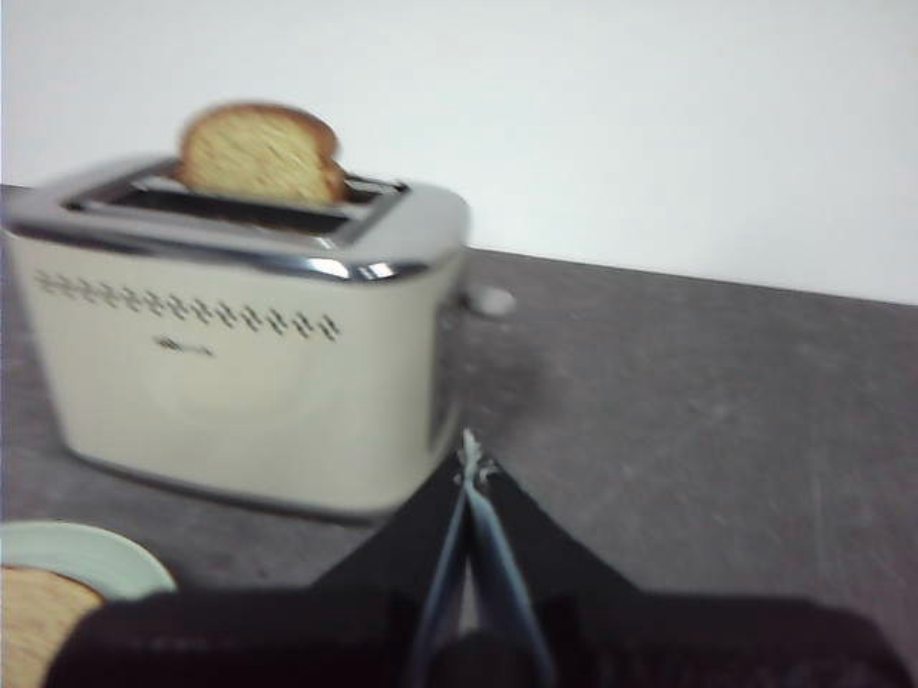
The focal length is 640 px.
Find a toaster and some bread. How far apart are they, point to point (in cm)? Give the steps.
Toaster: at (237, 351), depth ≈ 33.7 cm
Bread: at (29, 618), depth ≈ 30.7 cm
Difference across the image ≈ 15.5 cm
Depth difference = 33.7 - 30.7 = 3.0 cm
Total distance = √(difference across the image² + depth difference²) = √(15.5² + 3.0²) = 15.8 cm
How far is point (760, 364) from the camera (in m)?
0.606
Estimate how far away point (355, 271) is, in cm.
30.9
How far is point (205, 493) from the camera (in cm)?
41.9
